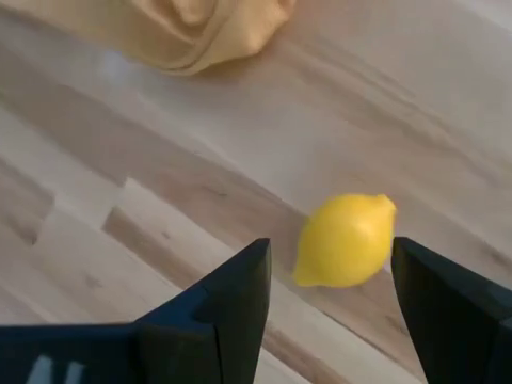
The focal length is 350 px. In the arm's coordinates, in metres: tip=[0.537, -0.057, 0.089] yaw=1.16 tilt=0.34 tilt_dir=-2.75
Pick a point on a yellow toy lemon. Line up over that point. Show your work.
Yellow toy lemon: pixel (347, 234)
Where the gripper would land: (356, 221)
Error right in the image ≈ -0.004 m
Error up in the image ≈ -0.006 m
Image right, in the arm's axes = (cos(yaw), sin(yaw)) = (cos(1.16), sin(1.16)) = (0.399, 0.917)
Image up, in the arm's axes = (-sin(yaw), cos(yaw)) = (-0.917, 0.399)
Move = error right × image right + error up × image up = -0.004 × (0.399, 0.917) + (-0.006) × (-0.917, 0.399) = (0.004, -0.006) m
Target = tip + move = (0.537, -0.057) + (0.004, -0.006) = (0.541, -0.063) m
Distance to move = √(0.004² + (-0.006)²) = 0.007 m
Lined up already (within 0.02 m)? 0.007 < 0.02, so yes
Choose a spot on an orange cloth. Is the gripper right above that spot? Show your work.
Orange cloth: pixel (184, 35)
Where the gripper would land: (356, 221)
Error right in the image ≈ -0.087 m
Error up in the image ≈ 0.090 m
Image right, in the arm's axes = (cos(yaw), sin(yaw)) = (cos(1.16), sin(1.16)) = (0.399, 0.917)
Image up, in the arm's axes = (-sin(yaw), cos(yaw)) = (-0.917, 0.399)
Move = error right × image right + error up × image up = -0.087 × (0.399, 0.917) + 0.090 × (-0.917, 0.399) = (-0.117, -0.044) m
Target = tip + move = (0.537, -0.057) + (-0.117, -0.044) = (0.420, -0.101) m
Distance to move = √((-0.117)² + (-0.044)²) = 0.125 m
Lined up (within 0.02 m)? 0.125 ≥ 0.02, so no
